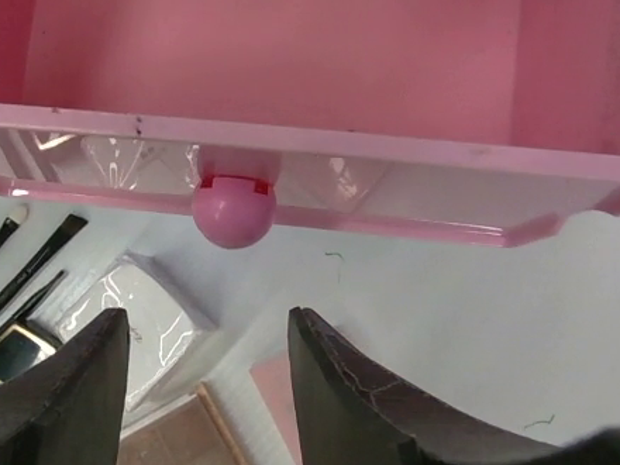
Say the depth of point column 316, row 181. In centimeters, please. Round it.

12

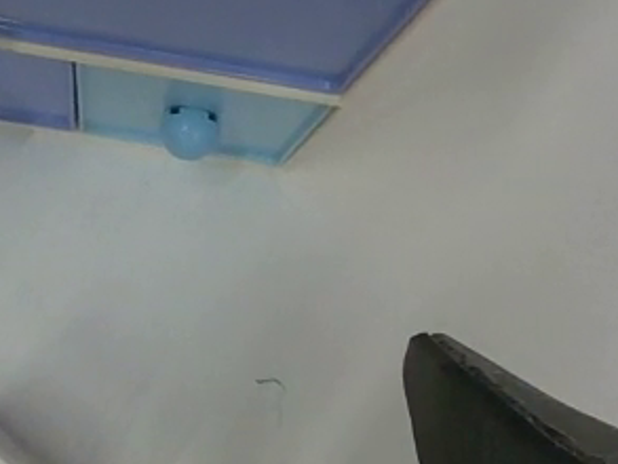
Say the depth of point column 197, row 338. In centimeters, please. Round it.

32

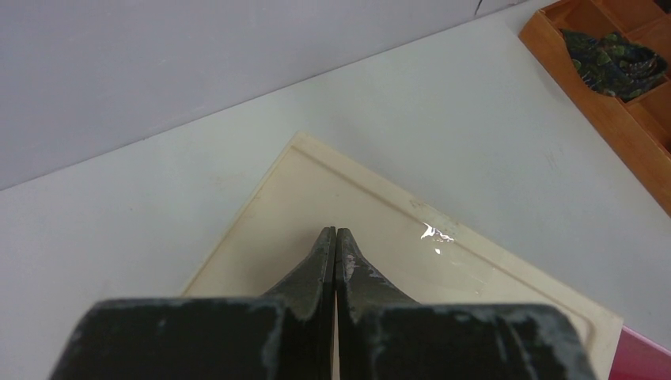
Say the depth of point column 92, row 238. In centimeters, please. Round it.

36

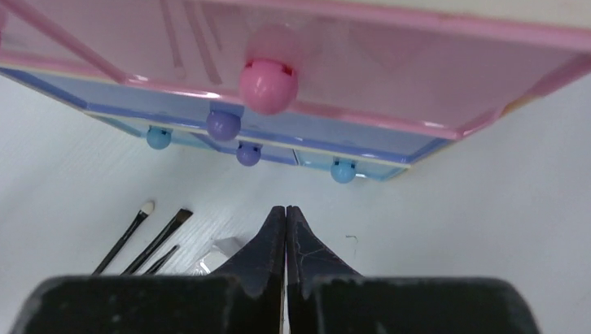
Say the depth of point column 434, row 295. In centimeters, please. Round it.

3

